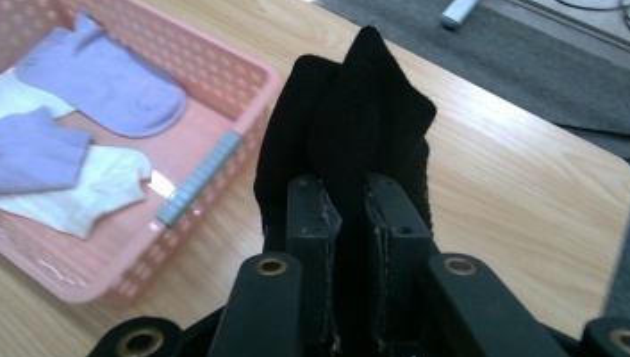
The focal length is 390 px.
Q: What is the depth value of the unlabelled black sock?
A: 4.0 in
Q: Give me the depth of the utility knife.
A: Not in view
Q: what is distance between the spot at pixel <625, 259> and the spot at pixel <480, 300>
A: 46.5 in
